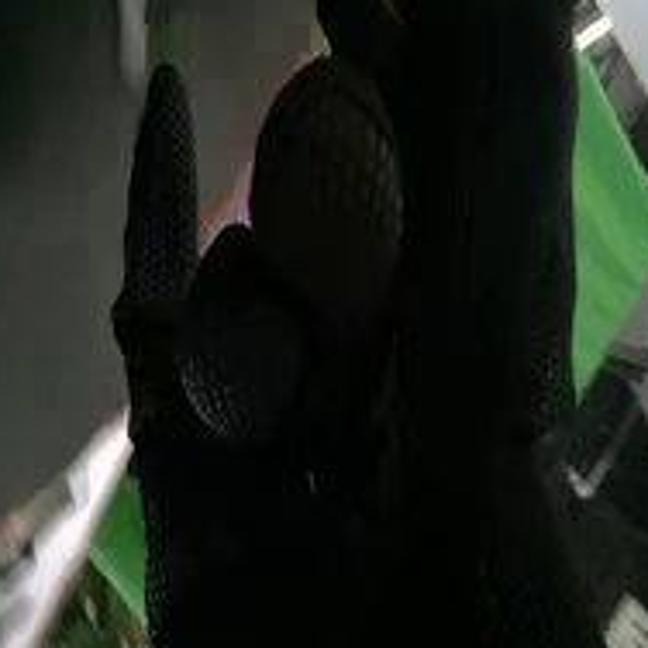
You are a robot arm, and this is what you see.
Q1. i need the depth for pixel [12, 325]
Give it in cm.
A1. Seen from the camera, pixel [12, 325] lies at a depth of 13.7 centimetres.

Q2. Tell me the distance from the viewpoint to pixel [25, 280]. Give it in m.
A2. Along the camera's viewing axis, pixel [25, 280] is 0.134 metres out.

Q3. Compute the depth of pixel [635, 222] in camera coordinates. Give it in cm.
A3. Looking through the camera, pixel [635, 222] is about 131.5 centimetres away.

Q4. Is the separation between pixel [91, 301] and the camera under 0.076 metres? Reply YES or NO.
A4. NO

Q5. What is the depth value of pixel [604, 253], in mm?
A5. Pixel [604, 253] sits 1339 millimetres from the camera.

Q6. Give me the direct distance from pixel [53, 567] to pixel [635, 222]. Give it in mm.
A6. Between pixel [53, 567] and pixel [635, 222], the distance is 1644 millimetres.

